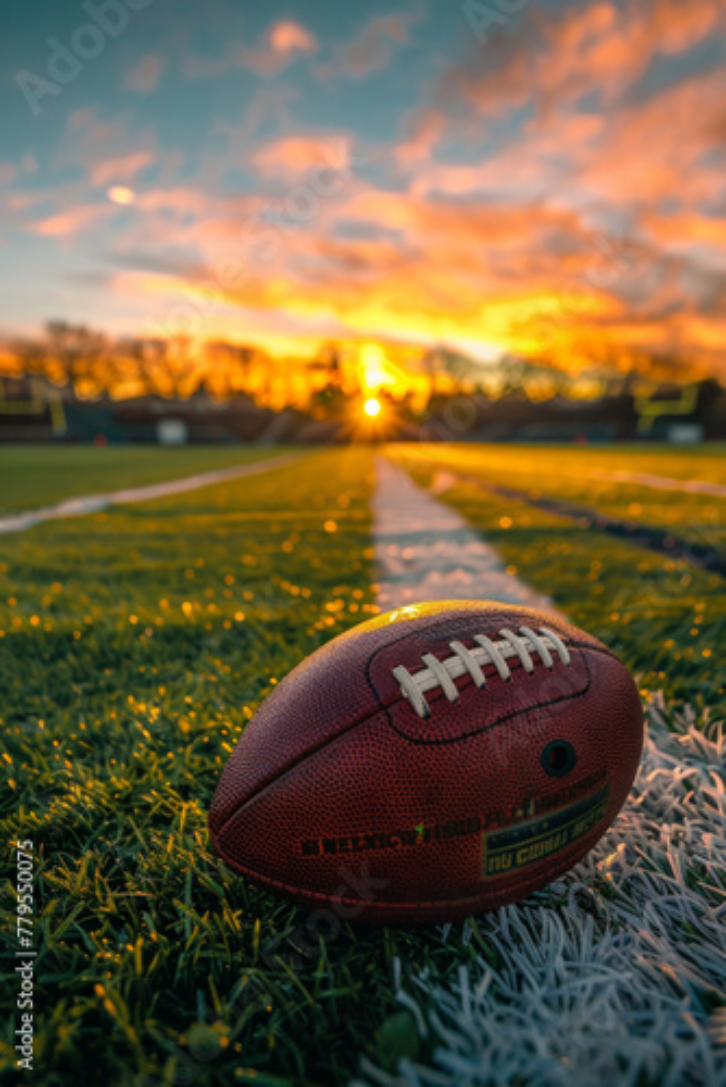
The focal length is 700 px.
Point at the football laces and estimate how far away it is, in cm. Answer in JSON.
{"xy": [479, 664], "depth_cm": 41.0}
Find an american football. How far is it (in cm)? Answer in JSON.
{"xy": [431, 766], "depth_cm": 38.2}
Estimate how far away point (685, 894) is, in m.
0.405
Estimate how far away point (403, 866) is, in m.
0.378
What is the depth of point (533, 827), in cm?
39.2
